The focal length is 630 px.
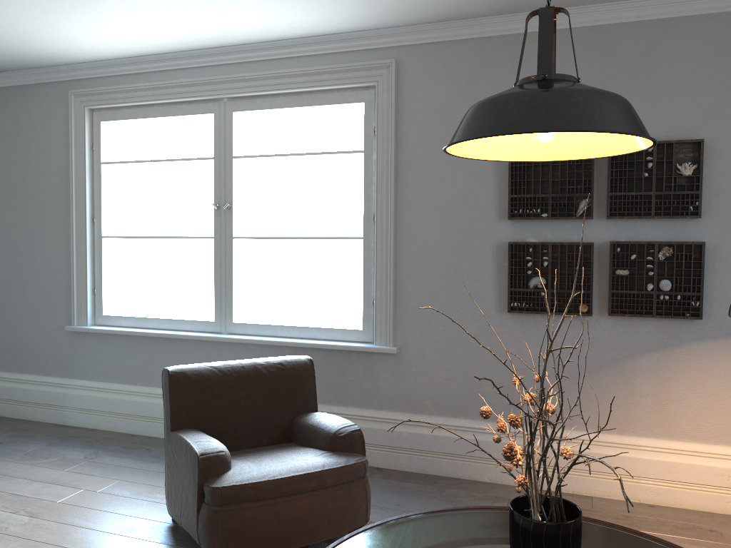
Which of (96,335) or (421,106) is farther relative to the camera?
(96,335)

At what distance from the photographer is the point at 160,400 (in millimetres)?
4609

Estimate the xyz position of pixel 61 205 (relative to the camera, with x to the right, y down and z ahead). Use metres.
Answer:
(-2.35, -0.50, 4.89)

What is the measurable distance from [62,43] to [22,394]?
8.98 feet

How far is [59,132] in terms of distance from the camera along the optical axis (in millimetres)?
4871

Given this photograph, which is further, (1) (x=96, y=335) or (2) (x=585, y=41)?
(1) (x=96, y=335)

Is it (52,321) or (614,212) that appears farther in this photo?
(52,321)

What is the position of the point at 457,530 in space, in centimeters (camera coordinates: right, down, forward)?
(30, 86, 208)

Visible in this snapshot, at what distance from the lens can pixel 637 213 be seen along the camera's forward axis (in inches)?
137

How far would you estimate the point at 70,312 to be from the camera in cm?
490

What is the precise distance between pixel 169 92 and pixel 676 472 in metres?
4.02

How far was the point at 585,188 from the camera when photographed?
11.7 feet

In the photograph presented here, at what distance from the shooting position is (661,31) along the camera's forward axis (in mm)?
3420

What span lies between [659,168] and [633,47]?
68cm

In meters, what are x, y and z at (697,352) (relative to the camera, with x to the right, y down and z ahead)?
(1.79, 0.44, 3.42)

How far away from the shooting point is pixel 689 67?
338 cm

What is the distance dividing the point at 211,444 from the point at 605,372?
7.21 ft

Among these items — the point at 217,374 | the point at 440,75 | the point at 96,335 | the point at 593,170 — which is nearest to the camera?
the point at 217,374

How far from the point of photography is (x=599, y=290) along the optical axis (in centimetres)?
358

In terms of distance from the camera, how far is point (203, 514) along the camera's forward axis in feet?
8.53

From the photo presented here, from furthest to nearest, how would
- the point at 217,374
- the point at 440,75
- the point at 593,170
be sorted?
the point at 440,75 → the point at 593,170 → the point at 217,374

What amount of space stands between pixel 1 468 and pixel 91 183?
210cm

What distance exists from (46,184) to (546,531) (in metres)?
4.67
